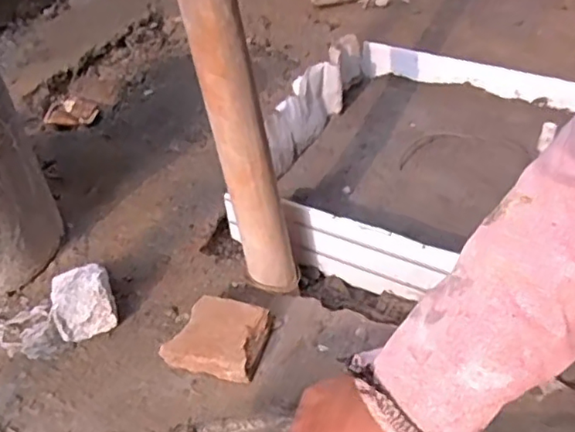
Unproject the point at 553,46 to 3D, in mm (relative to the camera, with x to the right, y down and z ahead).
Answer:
(625, -398, 1387)

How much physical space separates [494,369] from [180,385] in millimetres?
547

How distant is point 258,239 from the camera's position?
0.79 m

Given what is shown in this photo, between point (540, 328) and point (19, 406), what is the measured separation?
2.258 ft

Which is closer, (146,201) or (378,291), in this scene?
(378,291)

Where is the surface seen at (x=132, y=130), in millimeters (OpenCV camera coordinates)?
(-325, -179, 1238)

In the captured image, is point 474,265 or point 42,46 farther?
point 42,46

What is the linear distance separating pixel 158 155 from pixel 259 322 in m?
0.51

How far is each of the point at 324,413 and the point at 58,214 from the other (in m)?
0.82

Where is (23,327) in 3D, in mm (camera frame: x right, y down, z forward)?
(-376, 158, 841)

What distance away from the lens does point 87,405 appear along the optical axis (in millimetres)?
743

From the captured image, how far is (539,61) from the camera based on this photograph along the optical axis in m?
1.38

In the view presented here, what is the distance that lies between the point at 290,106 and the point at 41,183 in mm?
444

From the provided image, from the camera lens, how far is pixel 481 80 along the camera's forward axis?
118.5cm

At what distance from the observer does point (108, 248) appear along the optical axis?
37.73 inches

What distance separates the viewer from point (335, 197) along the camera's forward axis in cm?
100.7

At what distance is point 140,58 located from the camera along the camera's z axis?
154.3cm

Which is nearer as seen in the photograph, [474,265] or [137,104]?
[474,265]

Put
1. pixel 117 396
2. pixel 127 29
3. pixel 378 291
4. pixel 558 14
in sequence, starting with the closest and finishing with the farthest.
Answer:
1. pixel 117 396
2. pixel 378 291
3. pixel 558 14
4. pixel 127 29

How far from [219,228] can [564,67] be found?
0.90m

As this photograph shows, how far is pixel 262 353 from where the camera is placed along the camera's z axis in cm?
76.1

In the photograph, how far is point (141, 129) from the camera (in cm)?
123.5

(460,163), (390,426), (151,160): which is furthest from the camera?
(151,160)
